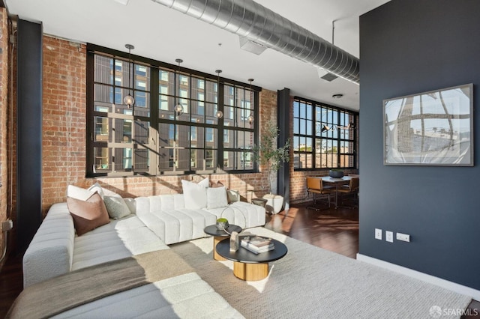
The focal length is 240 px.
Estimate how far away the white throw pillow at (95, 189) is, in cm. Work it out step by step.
Endpoints: (87, 188), (103, 198)
Actual span ≈ 29.7 cm
Apparent span = √((103 − 87)² + (198 − 188)²) = 19 px
Depth = focal length × actual span ÷ apparent span = 240 × 29.7 ÷ 19 = 375.2 cm
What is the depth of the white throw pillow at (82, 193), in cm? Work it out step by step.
Endpoints: (67, 187), (92, 194)
Actual span ≈ 37.3 cm
Apparent span = √((92 − 67)² + (194 − 187)²) = 26 px
Depth = focal length × actual span ÷ apparent span = 240 × 37.3 ÷ 26 = 344.3 cm
